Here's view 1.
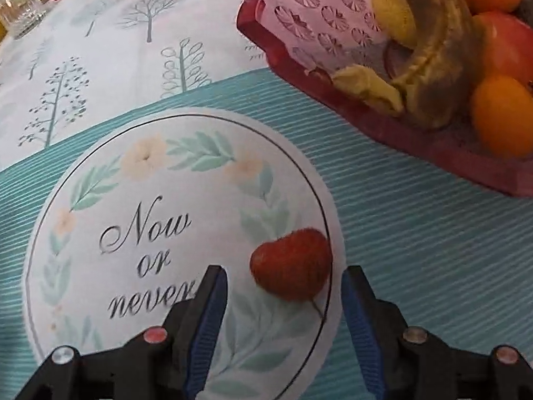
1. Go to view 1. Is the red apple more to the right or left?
right
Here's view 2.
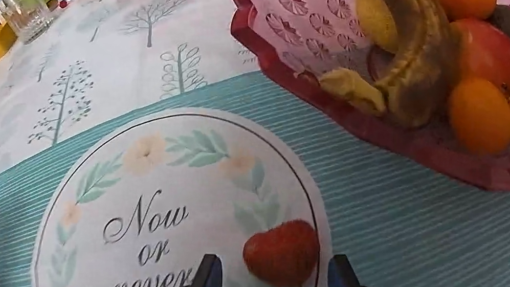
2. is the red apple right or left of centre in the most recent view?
right
